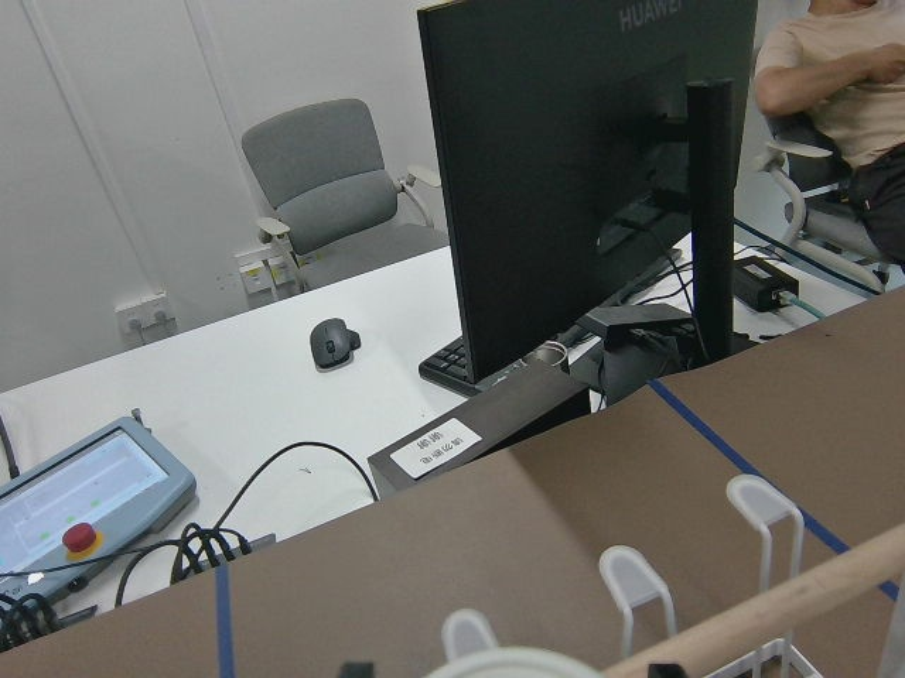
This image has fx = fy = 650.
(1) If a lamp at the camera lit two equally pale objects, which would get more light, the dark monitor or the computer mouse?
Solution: the dark monitor
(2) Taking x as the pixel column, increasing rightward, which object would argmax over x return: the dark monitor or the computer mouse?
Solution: the dark monitor
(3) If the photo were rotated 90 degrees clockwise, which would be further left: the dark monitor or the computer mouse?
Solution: the computer mouse
